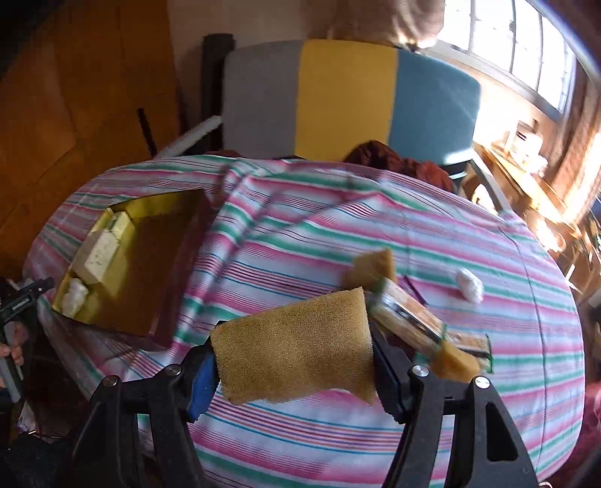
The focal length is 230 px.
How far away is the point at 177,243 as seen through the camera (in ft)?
1.198

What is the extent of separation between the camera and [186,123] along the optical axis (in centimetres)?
121.4

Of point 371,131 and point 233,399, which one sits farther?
point 371,131

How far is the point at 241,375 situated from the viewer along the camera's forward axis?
3.34 inches

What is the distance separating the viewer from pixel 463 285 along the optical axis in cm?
27.9

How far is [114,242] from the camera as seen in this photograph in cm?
36.1

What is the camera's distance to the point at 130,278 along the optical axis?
323mm

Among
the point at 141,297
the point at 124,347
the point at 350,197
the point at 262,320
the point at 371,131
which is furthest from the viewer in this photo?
the point at 371,131

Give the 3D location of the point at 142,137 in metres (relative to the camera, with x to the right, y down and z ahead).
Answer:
(-0.851, -0.693, 0.938)

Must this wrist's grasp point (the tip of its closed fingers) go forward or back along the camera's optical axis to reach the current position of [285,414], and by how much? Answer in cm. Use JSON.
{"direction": "forward", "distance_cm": 7.9}

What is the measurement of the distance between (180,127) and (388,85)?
124.3 centimetres

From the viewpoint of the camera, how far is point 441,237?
372 millimetres

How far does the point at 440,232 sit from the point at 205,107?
1180mm

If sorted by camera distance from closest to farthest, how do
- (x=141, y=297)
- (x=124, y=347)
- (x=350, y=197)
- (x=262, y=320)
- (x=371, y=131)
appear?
(x=262, y=320), (x=124, y=347), (x=141, y=297), (x=350, y=197), (x=371, y=131)

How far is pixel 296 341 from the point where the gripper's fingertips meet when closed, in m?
0.039

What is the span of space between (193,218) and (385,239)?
1.025 ft

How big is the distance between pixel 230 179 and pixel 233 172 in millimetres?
31

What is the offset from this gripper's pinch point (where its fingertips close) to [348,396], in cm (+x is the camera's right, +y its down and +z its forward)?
(5.8, 11.3, 9.2)

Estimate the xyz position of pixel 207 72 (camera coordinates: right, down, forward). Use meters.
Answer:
(-0.439, -0.948, 0.798)

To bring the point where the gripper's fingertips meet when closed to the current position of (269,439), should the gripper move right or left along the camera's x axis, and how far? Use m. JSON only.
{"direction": "left", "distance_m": 0.028}

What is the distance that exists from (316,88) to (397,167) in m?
0.490

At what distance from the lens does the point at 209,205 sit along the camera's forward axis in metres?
0.389

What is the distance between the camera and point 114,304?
0.291m

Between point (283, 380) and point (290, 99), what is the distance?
98.6 cm

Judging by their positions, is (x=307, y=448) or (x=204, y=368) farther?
(x=307, y=448)

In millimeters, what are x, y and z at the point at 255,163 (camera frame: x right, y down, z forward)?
(-99, -244, 530)
